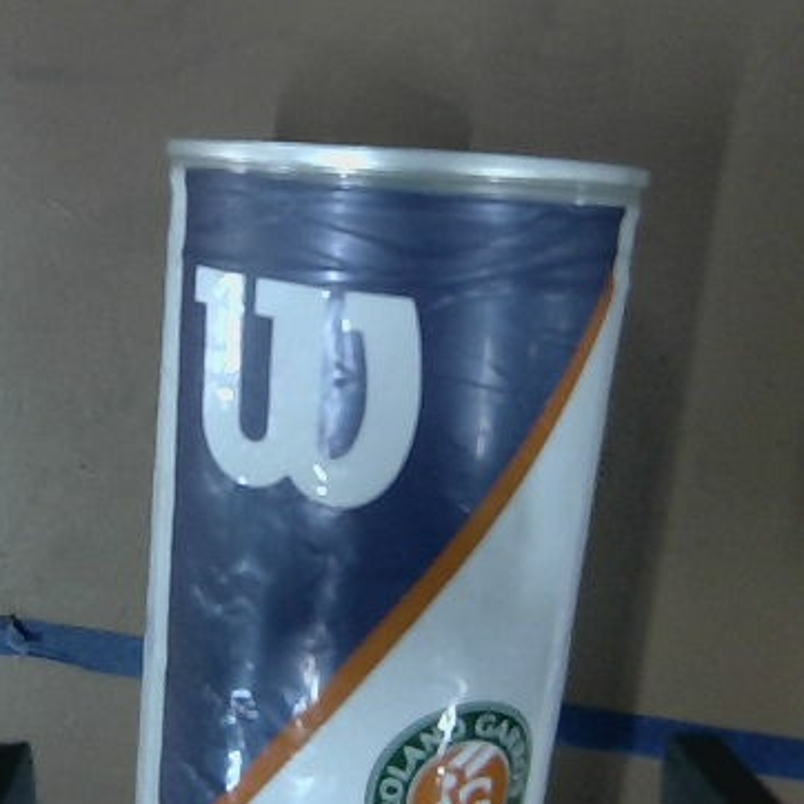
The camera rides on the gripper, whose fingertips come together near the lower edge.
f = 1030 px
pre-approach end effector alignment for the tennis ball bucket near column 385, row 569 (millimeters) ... right: 5, up: 34
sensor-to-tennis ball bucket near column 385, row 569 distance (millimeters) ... 147
